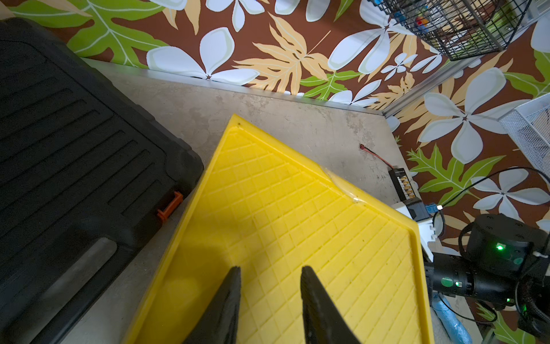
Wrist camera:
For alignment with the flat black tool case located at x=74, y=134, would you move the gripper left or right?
Left, as far as I can tell.
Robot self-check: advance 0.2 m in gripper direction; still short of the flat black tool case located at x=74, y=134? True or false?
false
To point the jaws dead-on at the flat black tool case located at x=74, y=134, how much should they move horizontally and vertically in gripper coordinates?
Move the gripper 0.211 m left and 0.027 m up.
